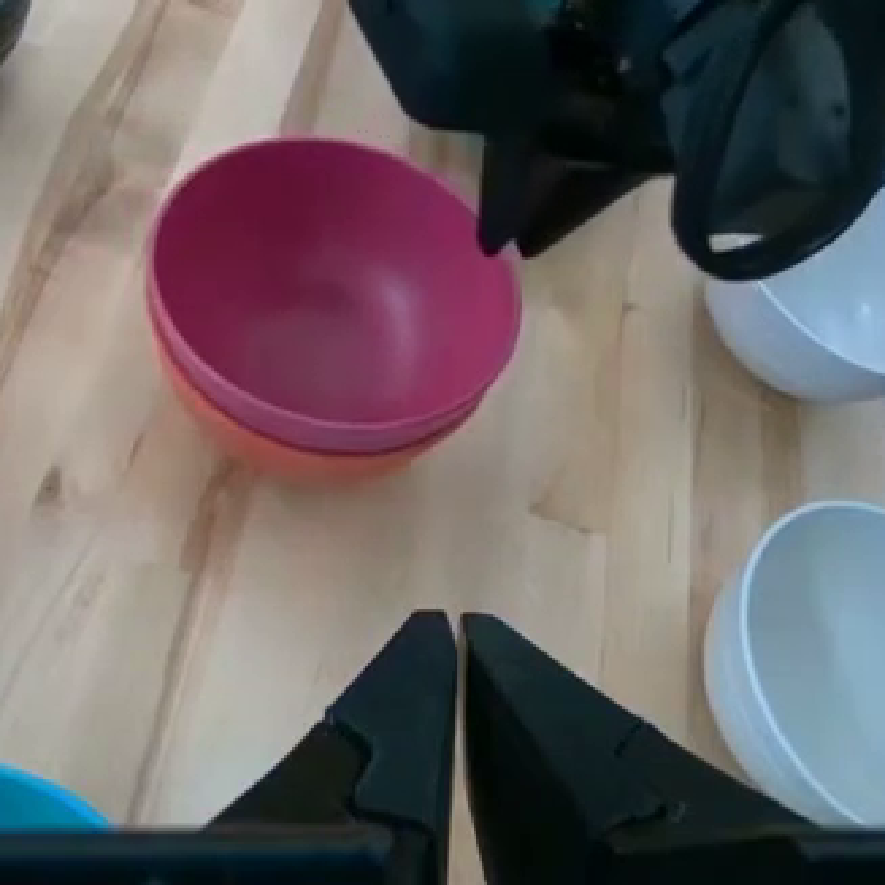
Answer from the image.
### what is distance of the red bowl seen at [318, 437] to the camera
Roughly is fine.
324 millimeters

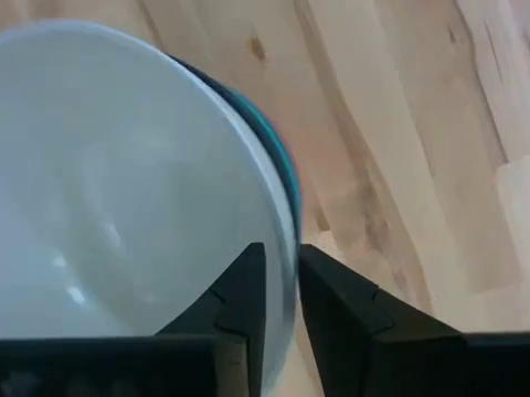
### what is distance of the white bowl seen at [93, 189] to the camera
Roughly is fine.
151 millimeters

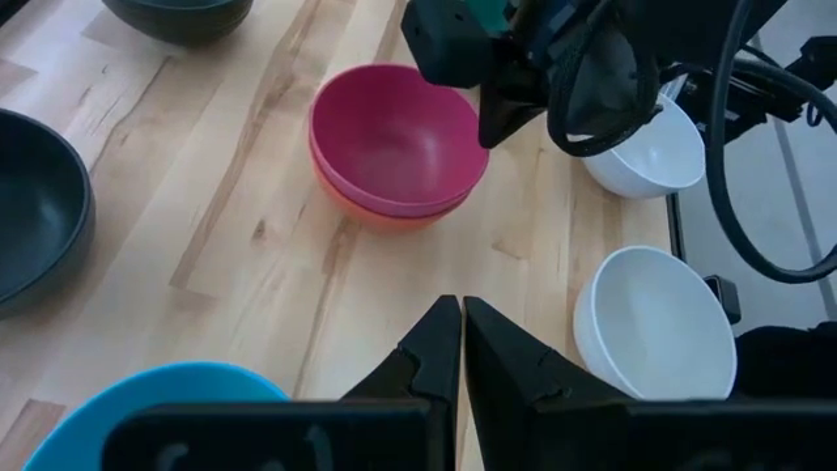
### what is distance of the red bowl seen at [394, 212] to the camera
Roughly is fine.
328 millimeters

